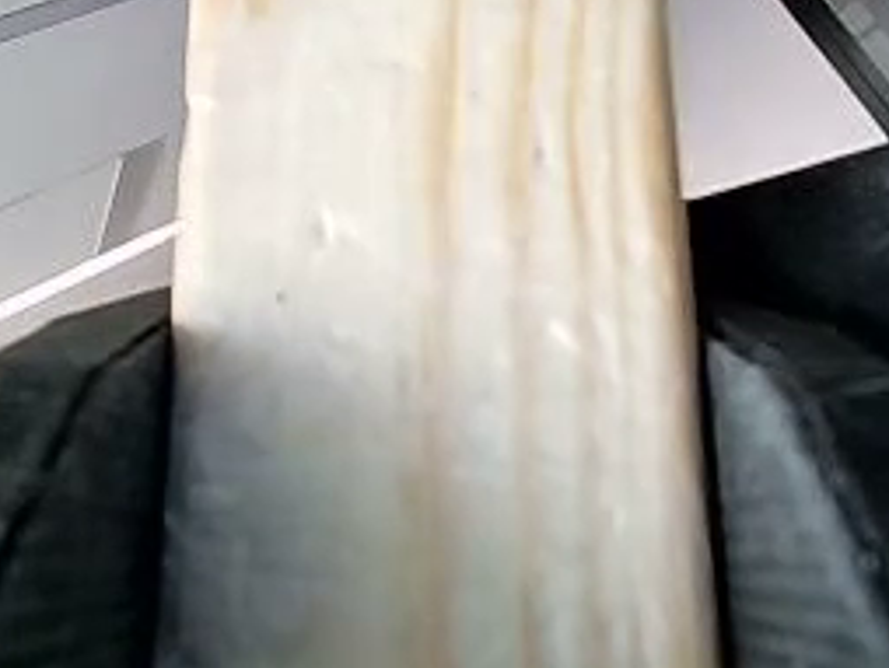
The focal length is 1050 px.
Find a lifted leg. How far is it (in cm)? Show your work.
Position in the image: (428, 124)
Endpoints: (176, 258), (687, 258)
Apparent span = 687 - 176 = 511 px
Physical span ≈ 4.1 cm
Depth = focal length · physical span / apparent span = 1050 · 4.1 / 511 = 8.4 cm
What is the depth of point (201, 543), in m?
0.077
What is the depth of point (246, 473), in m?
0.078
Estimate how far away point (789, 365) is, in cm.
7.3
